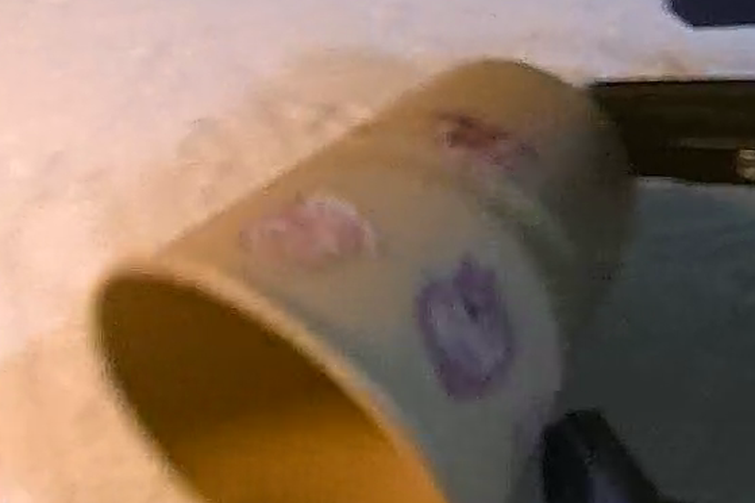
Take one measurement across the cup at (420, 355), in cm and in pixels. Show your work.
Physical size: about 5.4 cm
Edges: (303, 162), (509, 502)
Size in pixels = sqrt((509 - 303)^2 + (502 - 162)^2) = 398 px
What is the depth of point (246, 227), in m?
0.10
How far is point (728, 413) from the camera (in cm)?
15.1
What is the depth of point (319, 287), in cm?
9.3
